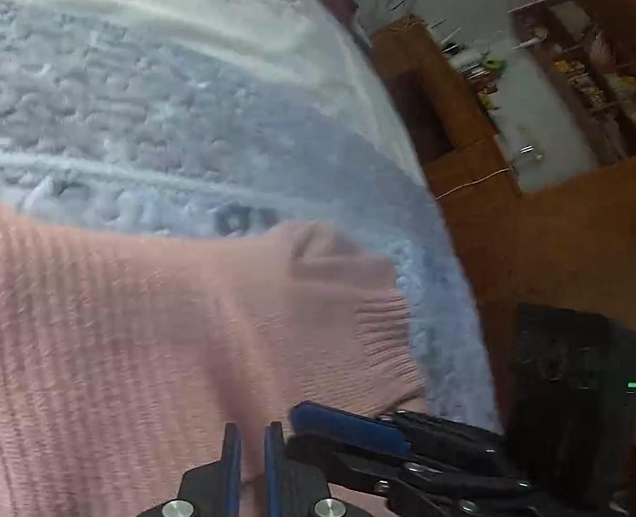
### Need to know if the spot at 493,423 is further from the camera than the spot at 454,261.
Nope

### Tell me the distance from the viewpoint to the spot at 365,10.
1801 millimetres

### Distance of the spot at 399,424 from the lens?
192 millimetres

### Taking depth into account, what's the distance between the spot at 454,261 and the spot at 493,423?
314 millimetres

### Camera-to-spot at 553,469 range?
143 millimetres

### What's the depth to the spot at 440,269?
615 millimetres

### What is the true 3D distance from the spot at 399,424 to the spot at 268,368?
77 millimetres

### How far is the spot at 268,368 from me, looking through this camera?
201 millimetres

